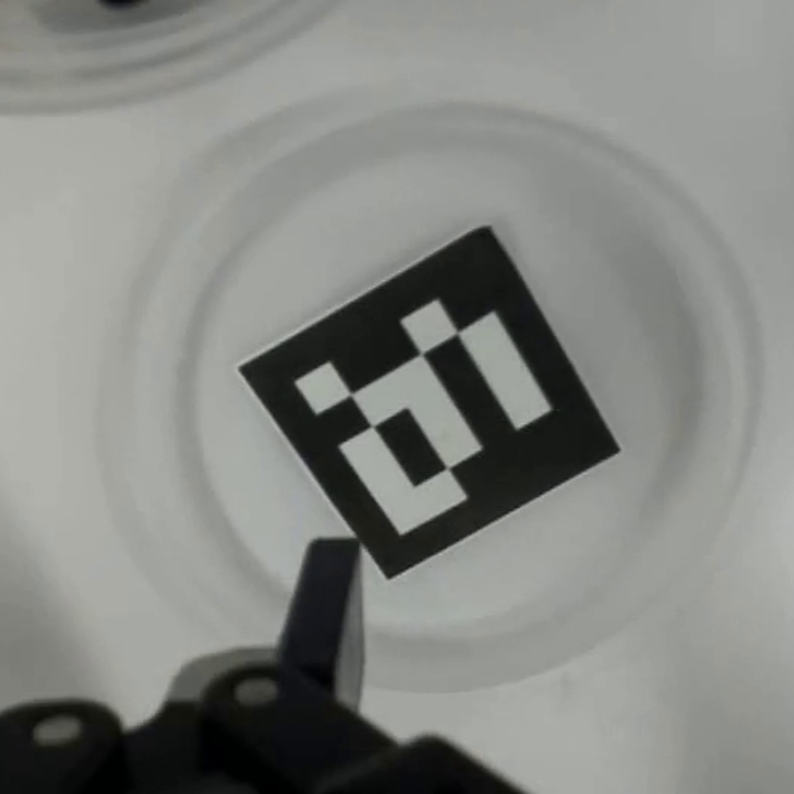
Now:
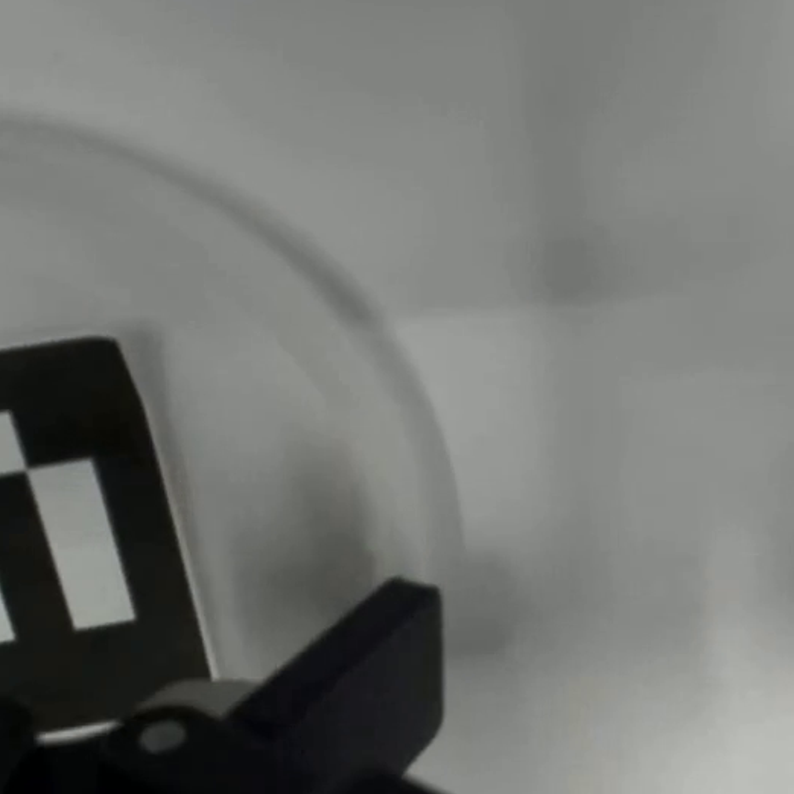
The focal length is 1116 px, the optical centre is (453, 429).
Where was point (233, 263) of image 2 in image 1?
[548, 153]
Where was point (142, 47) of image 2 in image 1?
[457, 40]
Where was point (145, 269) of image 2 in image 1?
[496, 178]
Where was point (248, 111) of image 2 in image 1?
[531, 53]
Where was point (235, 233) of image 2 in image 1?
[544, 134]
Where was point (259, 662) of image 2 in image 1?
[638, 415]
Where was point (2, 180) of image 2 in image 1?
[398, 154]
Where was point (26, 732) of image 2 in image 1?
on the gripper
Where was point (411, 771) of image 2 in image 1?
on the gripper
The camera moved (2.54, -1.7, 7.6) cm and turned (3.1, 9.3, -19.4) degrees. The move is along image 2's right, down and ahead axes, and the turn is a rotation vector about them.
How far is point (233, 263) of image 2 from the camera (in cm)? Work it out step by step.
Match in image 1: (548, 153)
Lens distortion: small
Corrected for the turn = (548, 153) rotated by (-3.1, -9.3, 19.4) degrees = (445, 233)
Parallax in x = 445 - 233 = 212 px
Pixels from centre = 445 - 453 = -8 px
Depth = (focal length * move right - pixels from centre * move ahead) / parallax = (1116 * 2.54 - (-8) * 7.6) / 212 = (2834.64 - (-60.8)) / 212 = 2895.44 / 212 = 13.7 cm
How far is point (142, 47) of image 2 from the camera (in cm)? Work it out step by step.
Match in image 1: (457, 40)
Lens distortion: small
Corrected for the turn = (457, 40) rotated by (-3.1, -9.3, 19.4) degrees = (397, 97)
Parallax in x = 397 - 142 = 255 px
Pixels from centre = 397 - 453 = -56 px
Depth = (focal length * move right - pixels from centre * move ahead) / parallax = (1116 * 2.54 - (-56) * 7.6) / 255 = (2834.64 - (-425.6)) / 255 = 3260.24 / 255 = 12.8 cm
